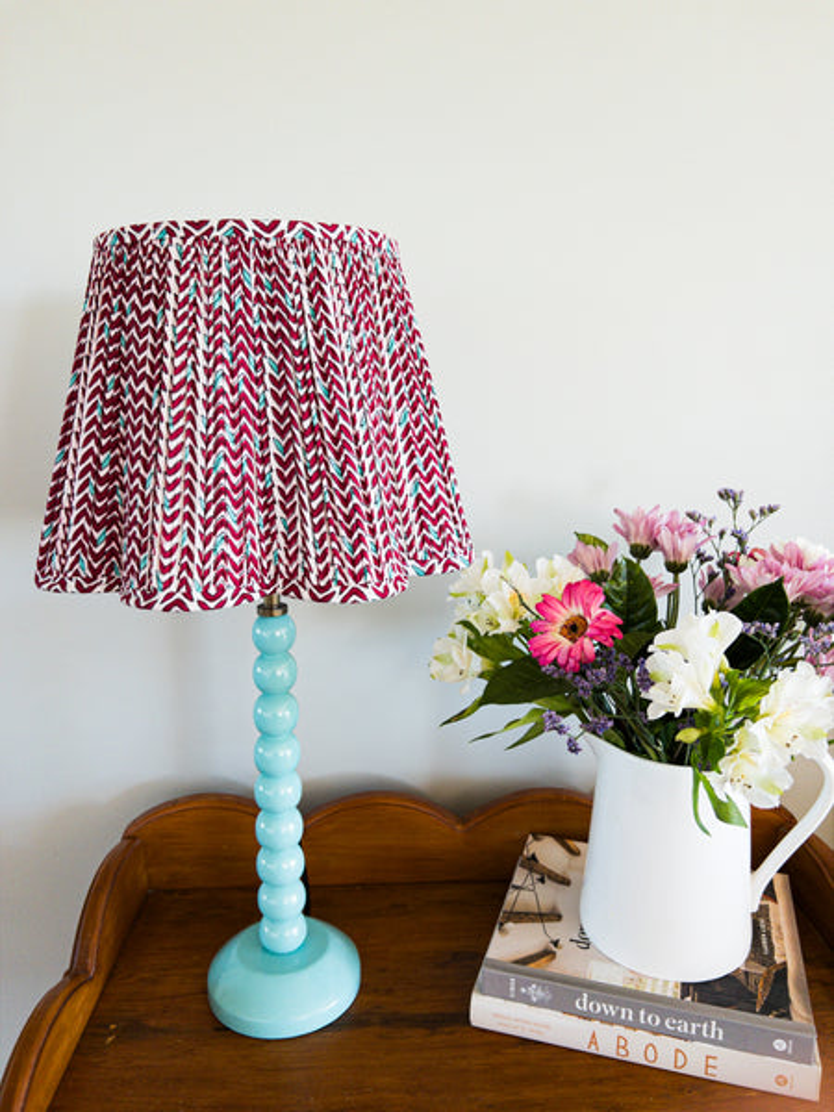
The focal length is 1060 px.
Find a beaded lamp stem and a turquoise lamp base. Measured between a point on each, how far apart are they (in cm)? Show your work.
Beaded lamp stem: at (286, 940), depth ≈ 86.8 cm
Turquoise lamp base: at (284, 983), depth ≈ 84.0 cm
Difference in the image plane ≈ 2.4 cm
Depth difference = 86.8 − 84.0 = 2.8 cm
Total distance = √(difference in the image plane² + depth difference²) = √(2.4² + 2.8²) = 3.7 cm
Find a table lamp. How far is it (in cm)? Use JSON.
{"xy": [252, 499], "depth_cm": 68.9}
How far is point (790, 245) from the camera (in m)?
0.942
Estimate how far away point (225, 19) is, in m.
0.908
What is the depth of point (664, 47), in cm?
91.1
